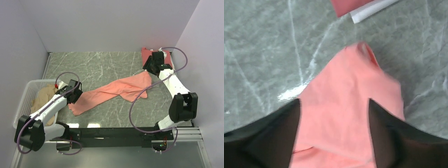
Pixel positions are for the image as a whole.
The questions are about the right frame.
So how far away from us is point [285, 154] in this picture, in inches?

I'd estimate 4.4 inches.

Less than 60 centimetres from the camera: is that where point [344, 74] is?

Yes

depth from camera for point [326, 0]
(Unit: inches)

The camera is 11.7 inches from point [326, 0].

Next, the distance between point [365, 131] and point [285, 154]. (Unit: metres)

Estimated: 0.163 metres.

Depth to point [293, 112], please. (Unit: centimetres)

Around 12.9 centimetres.

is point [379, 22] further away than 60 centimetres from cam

No

